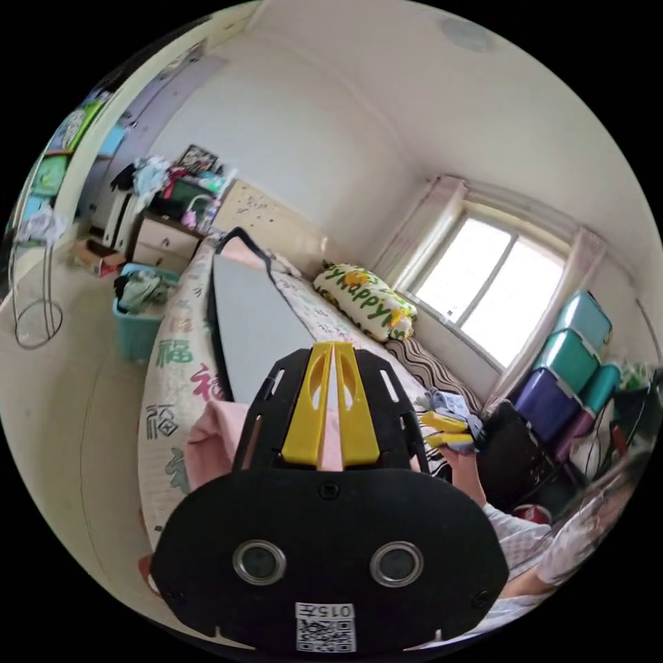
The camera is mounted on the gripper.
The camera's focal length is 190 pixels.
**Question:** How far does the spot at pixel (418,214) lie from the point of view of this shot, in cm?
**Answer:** About 212.1 centimeters.

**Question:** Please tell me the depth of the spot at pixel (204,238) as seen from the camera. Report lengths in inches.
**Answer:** The depth is 48.8 inches.

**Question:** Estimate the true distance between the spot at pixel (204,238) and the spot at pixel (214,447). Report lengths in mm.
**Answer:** It comes to 1637 millimeters.

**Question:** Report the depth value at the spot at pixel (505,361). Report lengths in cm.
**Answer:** Roughly 145.7 centimeters.

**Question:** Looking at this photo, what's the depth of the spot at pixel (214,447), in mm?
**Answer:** 253 millimeters or so.

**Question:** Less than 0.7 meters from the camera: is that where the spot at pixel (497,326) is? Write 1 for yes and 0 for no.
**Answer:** 0

